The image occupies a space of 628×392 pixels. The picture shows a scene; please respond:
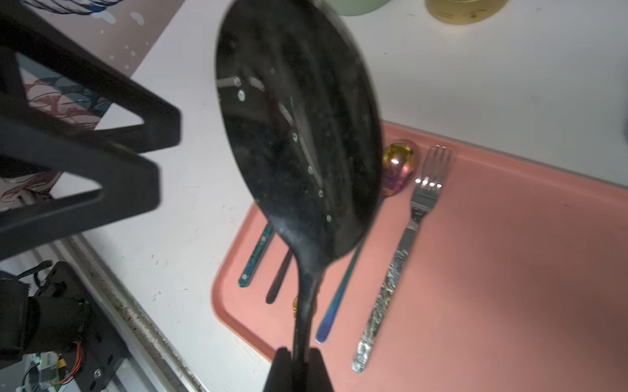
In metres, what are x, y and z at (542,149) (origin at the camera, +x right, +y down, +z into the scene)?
(0.220, -0.041, 0.286)

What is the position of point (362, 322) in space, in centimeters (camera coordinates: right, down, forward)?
(4.7, 11.6, 27.5)

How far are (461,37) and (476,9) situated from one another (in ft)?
0.09

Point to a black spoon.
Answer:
(298, 123)

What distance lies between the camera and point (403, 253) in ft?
0.93

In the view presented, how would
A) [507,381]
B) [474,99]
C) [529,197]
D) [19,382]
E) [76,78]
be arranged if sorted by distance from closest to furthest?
[76,78]
[507,381]
[529,197]
[474,99]
[19,382]

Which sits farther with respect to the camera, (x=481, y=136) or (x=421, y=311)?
(x=481, y=136)

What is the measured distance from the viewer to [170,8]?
0.57 meters

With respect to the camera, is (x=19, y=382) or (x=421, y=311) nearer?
(x=421, y=311)

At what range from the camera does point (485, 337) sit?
247mm

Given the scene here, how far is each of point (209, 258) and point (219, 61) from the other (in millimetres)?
300

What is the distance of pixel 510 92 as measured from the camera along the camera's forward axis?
311mm

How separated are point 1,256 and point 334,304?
25.6 centimetres

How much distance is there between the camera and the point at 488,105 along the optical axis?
1.028 feet

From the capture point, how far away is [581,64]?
11.88 inches

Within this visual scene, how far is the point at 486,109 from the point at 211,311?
370 mm

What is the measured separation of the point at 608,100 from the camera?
0.28 m

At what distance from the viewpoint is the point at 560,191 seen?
26.9cm
